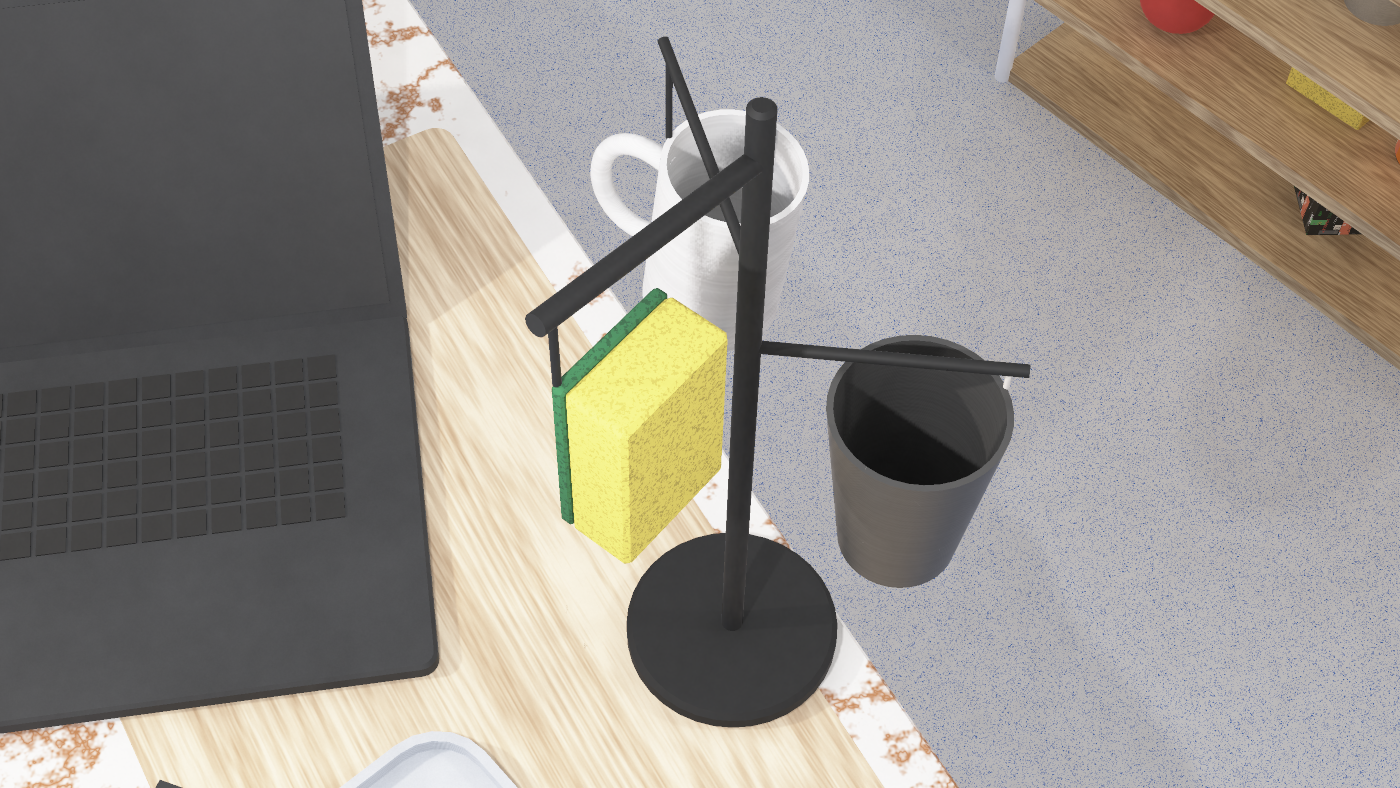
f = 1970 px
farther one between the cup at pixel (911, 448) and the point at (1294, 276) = point at (1294, 276)
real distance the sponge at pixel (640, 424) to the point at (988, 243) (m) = 1.457
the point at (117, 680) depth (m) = 1.032
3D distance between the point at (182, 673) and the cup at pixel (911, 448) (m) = 0.411
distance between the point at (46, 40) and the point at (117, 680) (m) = 0.348
